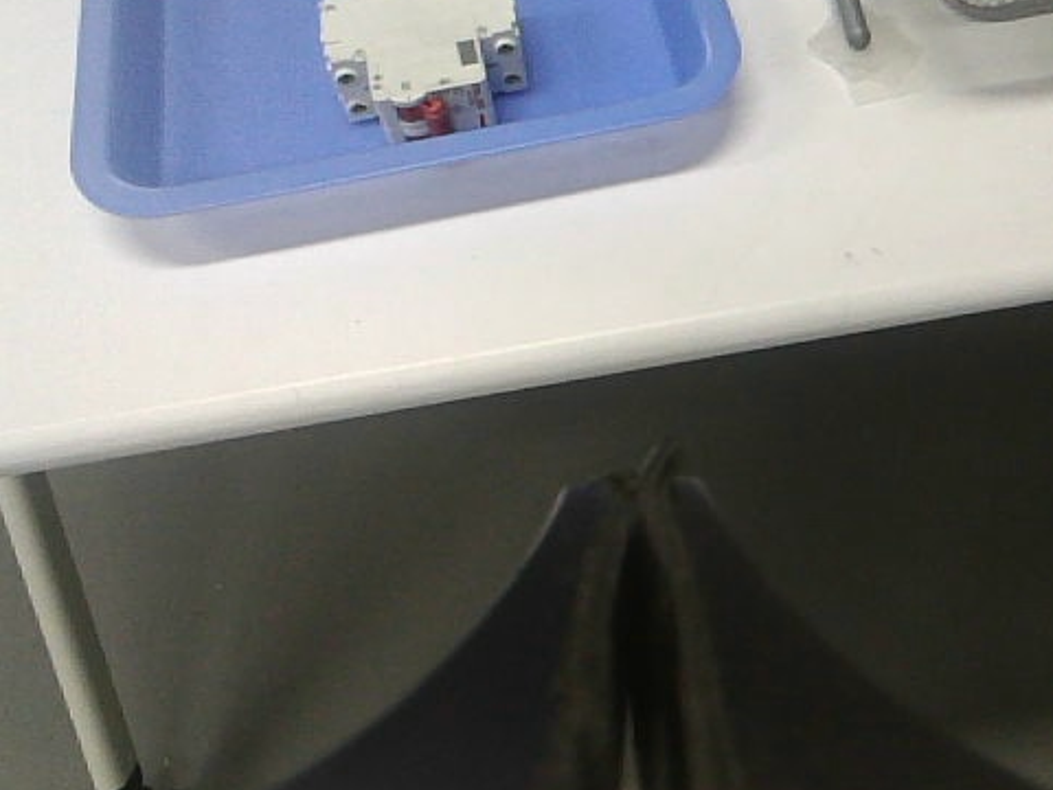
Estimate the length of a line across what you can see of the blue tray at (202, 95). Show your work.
Real size ≈ 26.6 cm
Opposite edges: (82, 21), (731, 21)
Size in the image = 731 - 82 = 649 px
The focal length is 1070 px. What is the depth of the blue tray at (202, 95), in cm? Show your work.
Depth = focal length * real size / size in the image = 1070 * 26.6 / 649 = 43.9 cm
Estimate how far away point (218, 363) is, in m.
0.396
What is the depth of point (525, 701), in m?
0.075
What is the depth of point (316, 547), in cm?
116.5
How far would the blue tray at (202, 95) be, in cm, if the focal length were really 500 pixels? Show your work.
Depth = focal length * real size / size in the image = 500 * 26.6 / 649 = 20.5 cm
